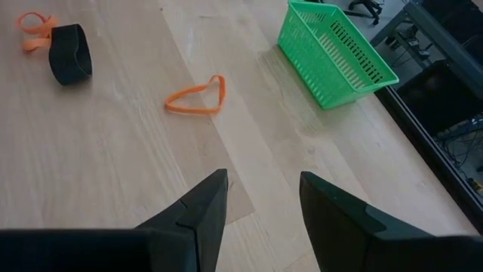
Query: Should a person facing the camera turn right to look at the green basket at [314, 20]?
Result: no
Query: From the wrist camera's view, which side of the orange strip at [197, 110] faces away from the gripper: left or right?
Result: left
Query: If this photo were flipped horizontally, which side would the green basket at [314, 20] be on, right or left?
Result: left
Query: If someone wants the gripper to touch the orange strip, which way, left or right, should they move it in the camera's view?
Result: left
